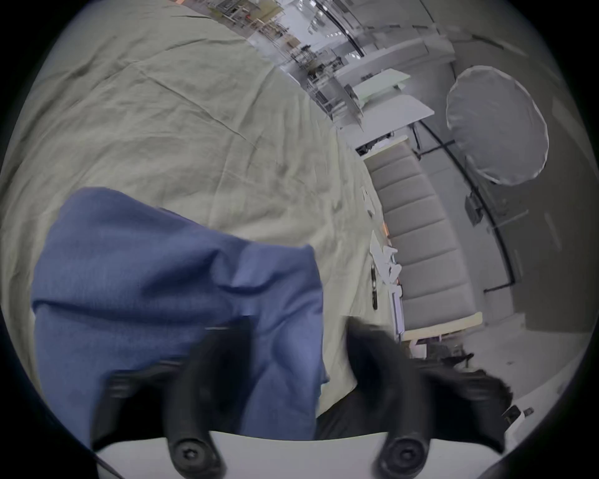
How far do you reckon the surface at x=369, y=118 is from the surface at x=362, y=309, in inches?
136.9 inches

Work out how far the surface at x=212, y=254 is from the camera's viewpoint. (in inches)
5.4 inches

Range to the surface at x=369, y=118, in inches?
102.4 inches

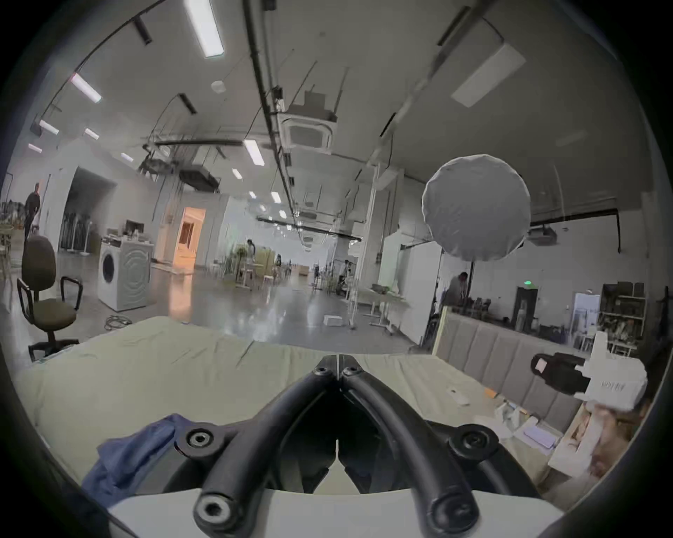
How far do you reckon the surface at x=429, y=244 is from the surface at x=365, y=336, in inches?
76.0 inches

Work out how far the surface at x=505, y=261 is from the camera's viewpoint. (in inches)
247.9 inches

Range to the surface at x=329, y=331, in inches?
126.0 inches

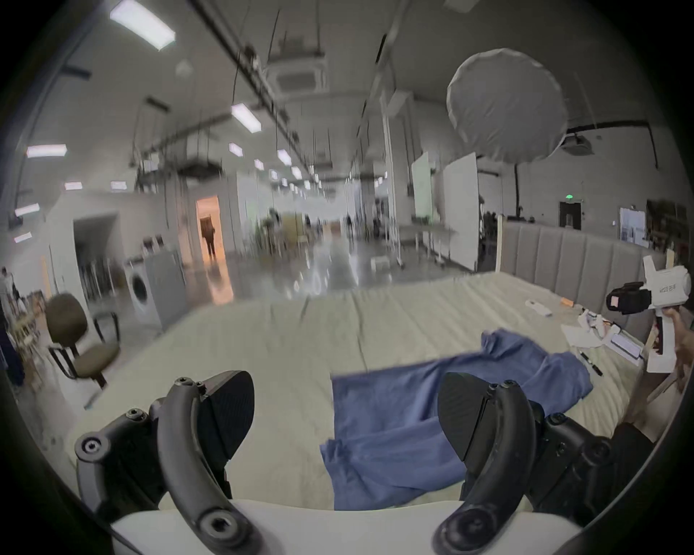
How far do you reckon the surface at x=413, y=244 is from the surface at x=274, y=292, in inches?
159.6 inches

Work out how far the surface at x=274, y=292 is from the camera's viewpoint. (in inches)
113.0 inches

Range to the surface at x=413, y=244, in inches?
215.2 inches

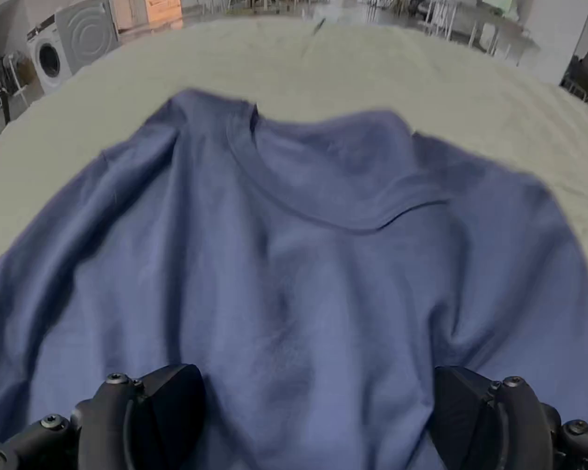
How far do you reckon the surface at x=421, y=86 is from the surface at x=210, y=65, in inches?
10.8 inches

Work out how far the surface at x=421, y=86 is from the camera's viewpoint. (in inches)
10.5 inches

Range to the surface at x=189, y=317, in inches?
5.6 inches

